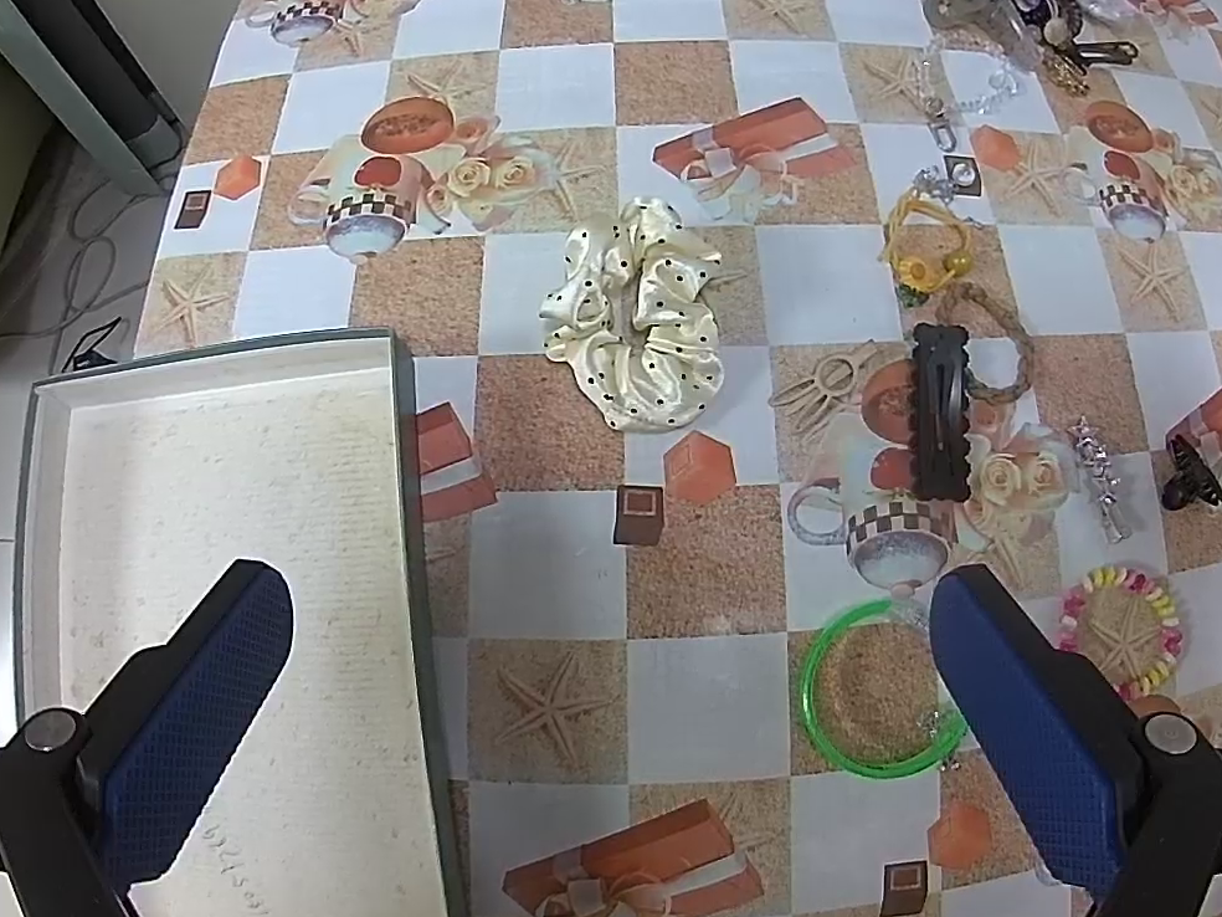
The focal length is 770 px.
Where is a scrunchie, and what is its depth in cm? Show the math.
Pixel: (637, 313)
Edge pixels: (626, 202), (634, 432)
Apparent size = √((634 - 626)² + (432 - 202)²) = 230 px
Actual size ≈ 10.0 cm
Depth = focal length × actual size / apparent size = 770 × 10.0 / 230 = 33.5 cm
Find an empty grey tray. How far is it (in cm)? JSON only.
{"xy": [41, 568], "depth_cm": 29.2}
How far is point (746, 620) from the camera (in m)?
0.30
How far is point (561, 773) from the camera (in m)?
0.28
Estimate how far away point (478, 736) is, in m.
0.29
